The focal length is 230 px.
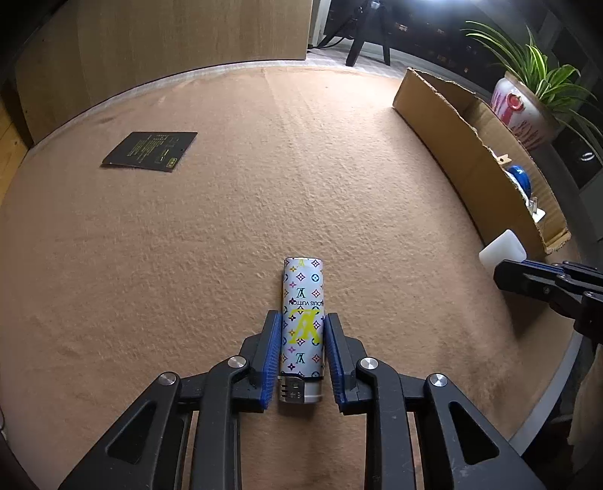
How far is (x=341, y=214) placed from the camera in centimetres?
16.1

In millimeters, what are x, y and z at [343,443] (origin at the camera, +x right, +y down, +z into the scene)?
(24, 108, 102)

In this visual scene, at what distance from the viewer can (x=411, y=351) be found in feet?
0.423

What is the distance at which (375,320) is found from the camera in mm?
135

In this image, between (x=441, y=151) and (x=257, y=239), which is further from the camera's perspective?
(x=441, y=151)

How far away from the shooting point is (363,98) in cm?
24.2

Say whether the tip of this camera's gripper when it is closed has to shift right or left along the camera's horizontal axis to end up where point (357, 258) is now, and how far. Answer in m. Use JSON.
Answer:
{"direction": "right", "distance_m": 0.036}

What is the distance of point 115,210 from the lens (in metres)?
0.138

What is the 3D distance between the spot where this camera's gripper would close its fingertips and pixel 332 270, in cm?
3.5

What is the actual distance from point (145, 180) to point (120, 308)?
0.341ft

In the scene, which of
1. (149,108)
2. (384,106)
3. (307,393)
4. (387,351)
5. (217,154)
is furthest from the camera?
(384,106)

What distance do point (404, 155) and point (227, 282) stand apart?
0.662ft

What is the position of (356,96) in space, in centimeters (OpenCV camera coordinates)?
(6.9, -20.6, 24.1)

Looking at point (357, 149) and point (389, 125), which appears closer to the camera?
point (357, 149)

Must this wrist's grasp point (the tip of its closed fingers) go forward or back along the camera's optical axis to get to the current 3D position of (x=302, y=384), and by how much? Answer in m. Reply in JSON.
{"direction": "back", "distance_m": 0.028}

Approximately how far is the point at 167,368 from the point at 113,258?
8.7 cm

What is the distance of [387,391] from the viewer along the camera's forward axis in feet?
0.205

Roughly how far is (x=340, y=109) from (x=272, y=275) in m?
0.202

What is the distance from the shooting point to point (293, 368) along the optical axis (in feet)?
0.346

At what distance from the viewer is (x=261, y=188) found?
0.161 m

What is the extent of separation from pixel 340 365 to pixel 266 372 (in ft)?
0.088

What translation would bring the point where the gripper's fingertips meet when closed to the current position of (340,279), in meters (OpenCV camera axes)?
(0.024, -0.021, 0.011)

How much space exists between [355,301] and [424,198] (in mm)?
119

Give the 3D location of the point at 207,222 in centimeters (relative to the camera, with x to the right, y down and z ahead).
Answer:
(-6.3, -2.3, 14.5)

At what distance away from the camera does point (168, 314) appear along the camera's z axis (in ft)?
0.388

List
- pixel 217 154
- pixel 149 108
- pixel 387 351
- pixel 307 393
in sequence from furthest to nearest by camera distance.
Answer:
pixel 149 108 → pixel 217 154 → pixel 387 351 → pixel 307 393

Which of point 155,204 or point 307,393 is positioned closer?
point 307,393
